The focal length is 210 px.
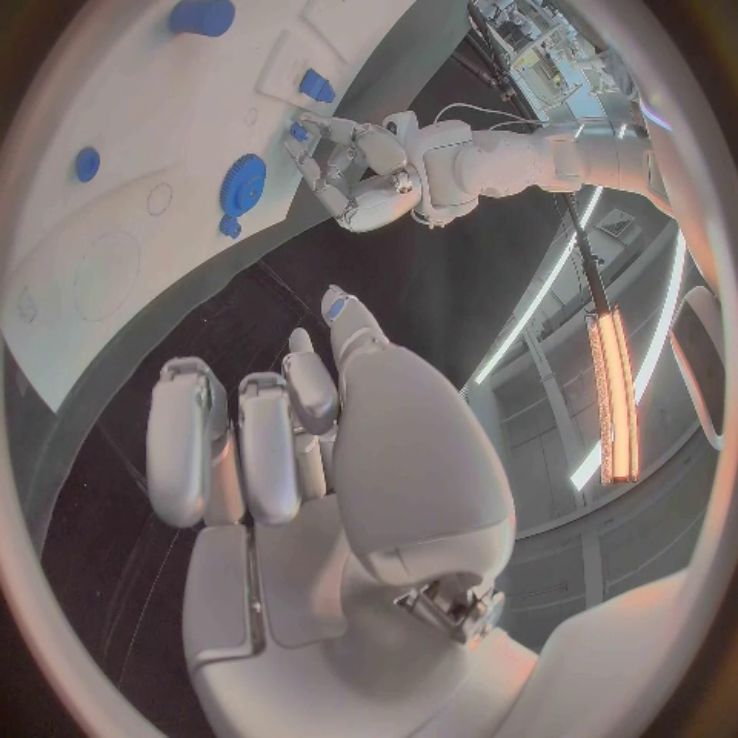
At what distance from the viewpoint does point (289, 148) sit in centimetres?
19.4

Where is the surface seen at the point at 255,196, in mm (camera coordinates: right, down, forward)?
(-123, -161, 193)

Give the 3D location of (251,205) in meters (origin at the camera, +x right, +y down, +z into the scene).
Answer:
(-0.129, -0.153, 0.197)

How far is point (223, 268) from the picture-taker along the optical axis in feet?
0.865

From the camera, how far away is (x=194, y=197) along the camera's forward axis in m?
0.132

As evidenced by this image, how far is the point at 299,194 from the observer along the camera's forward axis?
335 mm

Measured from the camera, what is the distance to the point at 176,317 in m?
0.204

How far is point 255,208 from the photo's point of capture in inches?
9.61

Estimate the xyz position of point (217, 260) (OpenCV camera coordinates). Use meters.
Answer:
(-0.202, -0.121, 0.237)

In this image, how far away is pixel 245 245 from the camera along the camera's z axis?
0.939 feet

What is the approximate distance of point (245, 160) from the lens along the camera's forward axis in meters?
0.155

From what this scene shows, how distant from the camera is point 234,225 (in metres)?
0.198
